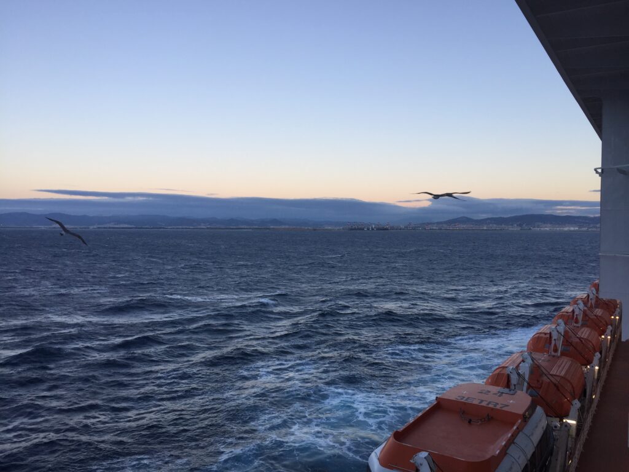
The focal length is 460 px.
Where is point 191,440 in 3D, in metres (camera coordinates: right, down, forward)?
(-5.13, 8.55, 19.31)

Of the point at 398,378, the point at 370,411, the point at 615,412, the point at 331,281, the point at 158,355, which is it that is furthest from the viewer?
the point at 331,281

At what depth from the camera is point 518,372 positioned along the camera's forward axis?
12445 mm

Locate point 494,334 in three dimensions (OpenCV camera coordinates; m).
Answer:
(14.55, 7.94, 37.38)

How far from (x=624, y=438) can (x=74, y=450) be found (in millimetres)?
19555

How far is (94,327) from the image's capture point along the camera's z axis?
40.0 meters

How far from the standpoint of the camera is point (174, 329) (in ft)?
129

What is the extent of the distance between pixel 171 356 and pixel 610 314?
26.0 metres

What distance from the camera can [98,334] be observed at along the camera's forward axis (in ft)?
123

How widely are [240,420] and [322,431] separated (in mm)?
3997

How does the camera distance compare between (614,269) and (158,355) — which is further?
(158,355)

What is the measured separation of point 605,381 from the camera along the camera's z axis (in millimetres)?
18469

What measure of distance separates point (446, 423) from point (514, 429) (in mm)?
1299

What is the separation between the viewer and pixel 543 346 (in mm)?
16875

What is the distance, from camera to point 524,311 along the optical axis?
47312mm

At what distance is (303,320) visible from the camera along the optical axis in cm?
4262

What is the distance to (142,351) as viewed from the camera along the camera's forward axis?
32.4 metres

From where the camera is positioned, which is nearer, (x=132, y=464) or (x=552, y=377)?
(x=552, y=377)

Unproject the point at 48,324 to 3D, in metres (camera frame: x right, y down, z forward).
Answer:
(-23.53, 7.84, 40.78)

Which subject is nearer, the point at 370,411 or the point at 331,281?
the point at 370,411

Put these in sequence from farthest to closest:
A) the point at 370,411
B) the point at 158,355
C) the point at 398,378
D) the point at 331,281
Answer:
the point at 331,281, the point at 158,355, the point at 398,378, the point at 370,411

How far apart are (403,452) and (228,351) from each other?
25601 millimetres

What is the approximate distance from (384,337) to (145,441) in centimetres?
2143
